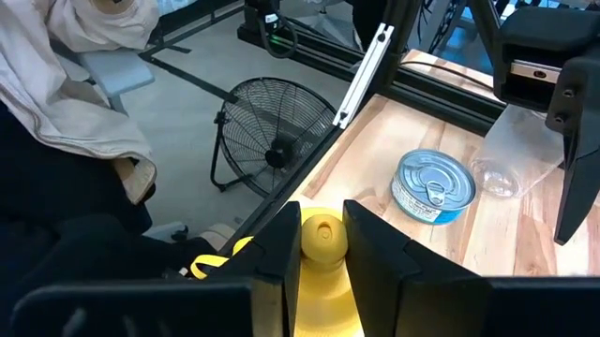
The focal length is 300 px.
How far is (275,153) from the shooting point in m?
1.100

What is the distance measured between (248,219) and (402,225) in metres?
0.164

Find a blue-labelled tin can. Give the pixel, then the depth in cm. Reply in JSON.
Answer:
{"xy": [431, 188], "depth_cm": 32.4}

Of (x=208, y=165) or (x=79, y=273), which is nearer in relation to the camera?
(x=79, y=273)

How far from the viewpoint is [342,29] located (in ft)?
7.136

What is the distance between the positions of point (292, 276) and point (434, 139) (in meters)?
0.406

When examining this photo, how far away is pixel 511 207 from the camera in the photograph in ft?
1.168

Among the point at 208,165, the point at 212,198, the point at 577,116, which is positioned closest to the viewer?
the point at 577,116

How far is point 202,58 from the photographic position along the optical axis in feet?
6.783

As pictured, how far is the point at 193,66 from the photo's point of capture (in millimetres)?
1991

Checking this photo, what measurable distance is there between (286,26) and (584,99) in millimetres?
503

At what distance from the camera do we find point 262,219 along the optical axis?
31.8 centimetres

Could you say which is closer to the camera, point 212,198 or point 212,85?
point 212,198

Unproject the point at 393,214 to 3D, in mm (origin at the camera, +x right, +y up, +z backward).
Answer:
(104, -54, -336)

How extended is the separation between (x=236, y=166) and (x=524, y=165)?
1.033m

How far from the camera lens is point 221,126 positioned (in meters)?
1.184

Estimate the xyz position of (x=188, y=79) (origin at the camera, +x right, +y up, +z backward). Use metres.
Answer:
(-0.684, 0.542, -1.900)

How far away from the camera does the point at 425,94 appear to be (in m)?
0.486
